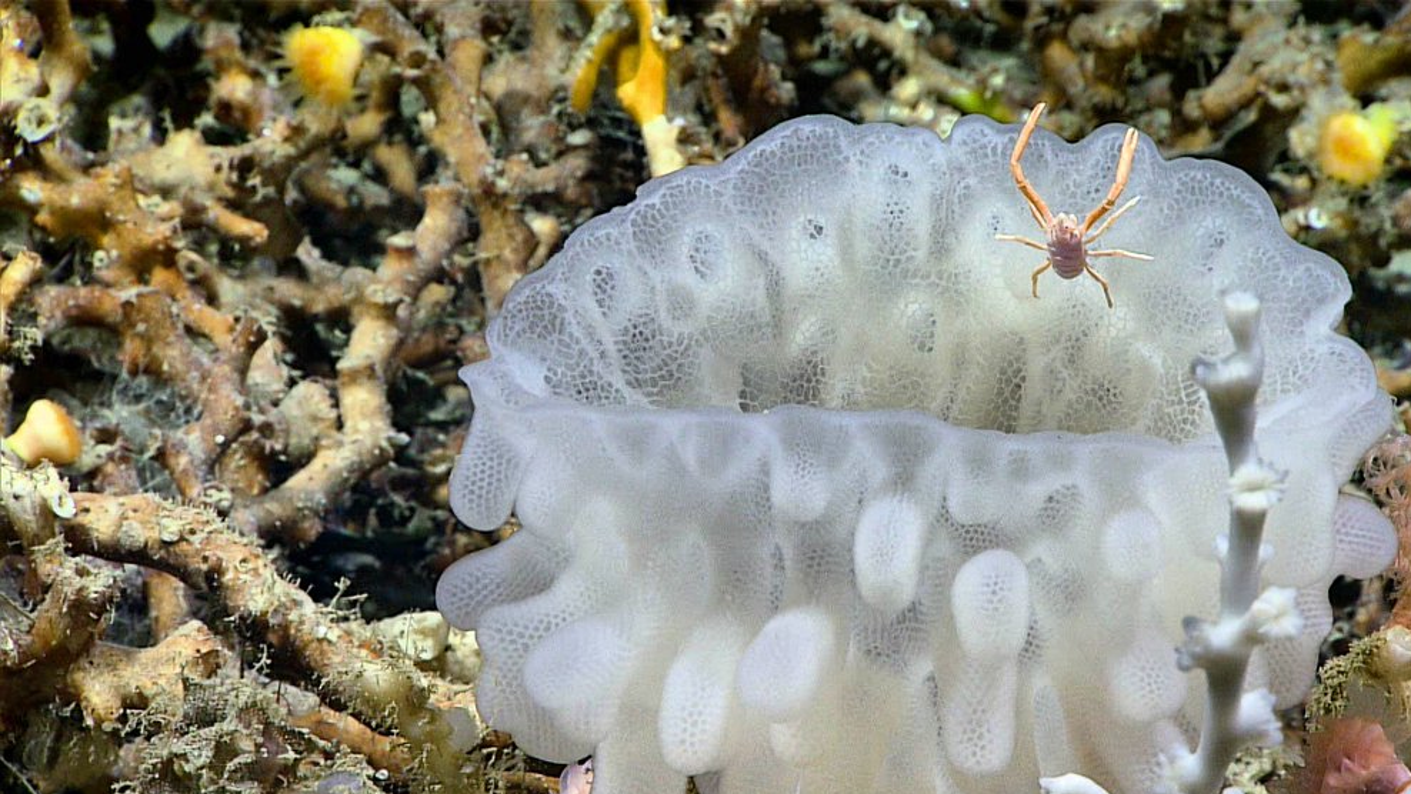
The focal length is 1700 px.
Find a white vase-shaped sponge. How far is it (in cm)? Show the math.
Position in the image: (891, 509)
Edges: (480, 693), (1344, 296)
Size in the image = sqrt((1344 - 480)^2 + (693 - 296)^2) = 951 px
Real size ≈ 22.0 cm
Depth = focal length * real size / size in the image = 1700 * 22.0 / 951 = 39.3 cm
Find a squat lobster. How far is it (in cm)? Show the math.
Position in the image: (1068, 224)
Edges: (1046, 104), (1108, 307)
Size in the image = sqrt((1108 - 1046)^2 + (307 - 104)^2) = 212 px
Real size ≈ 5.7 cm
Depth = focal length * real size / size in the image = 1700 * 5.7 / 212 = 45.7 cm
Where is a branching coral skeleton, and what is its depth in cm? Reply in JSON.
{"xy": [1237, 721], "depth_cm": 33.1}
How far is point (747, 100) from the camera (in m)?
0.68
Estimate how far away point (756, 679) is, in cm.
37.4
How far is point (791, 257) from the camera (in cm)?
47.1
